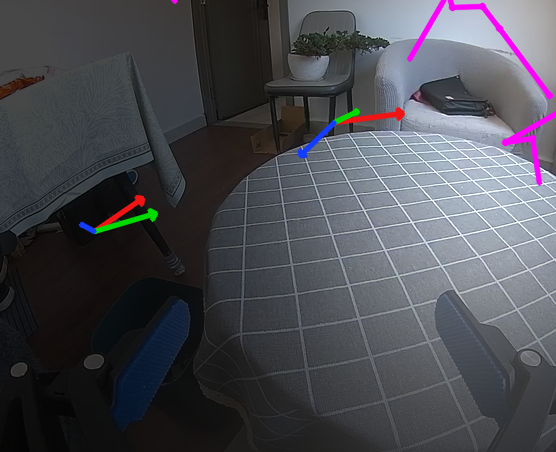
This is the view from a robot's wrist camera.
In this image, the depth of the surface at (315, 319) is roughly 8.1 inches.
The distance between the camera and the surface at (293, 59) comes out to 56.2 inches.
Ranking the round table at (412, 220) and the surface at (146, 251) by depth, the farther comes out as the surface at (146, 251).
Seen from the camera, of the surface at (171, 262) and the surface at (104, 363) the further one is the surface at (171, 262).
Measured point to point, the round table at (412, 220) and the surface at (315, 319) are 5.9 inches apart.
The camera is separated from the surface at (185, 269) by 41.4 inches.
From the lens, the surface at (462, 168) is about 14.1 inches away.
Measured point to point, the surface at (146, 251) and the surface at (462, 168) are 44.5 inches apart.
